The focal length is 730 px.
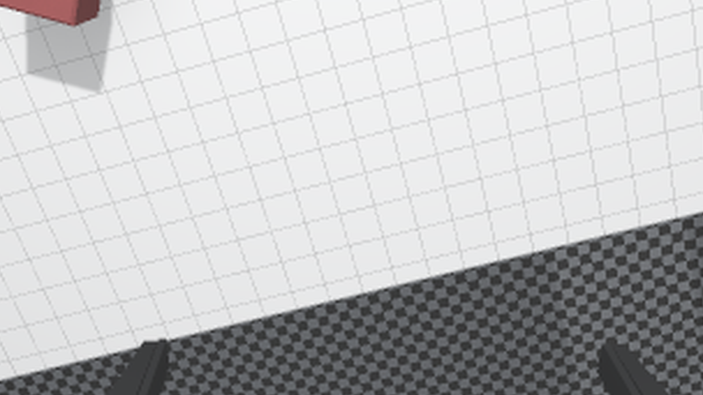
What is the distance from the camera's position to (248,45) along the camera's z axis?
0.32 metres

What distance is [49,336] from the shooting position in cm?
37.3

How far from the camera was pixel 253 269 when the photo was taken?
36.0cm

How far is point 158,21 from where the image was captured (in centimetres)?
31.6

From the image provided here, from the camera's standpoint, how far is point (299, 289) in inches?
14.33
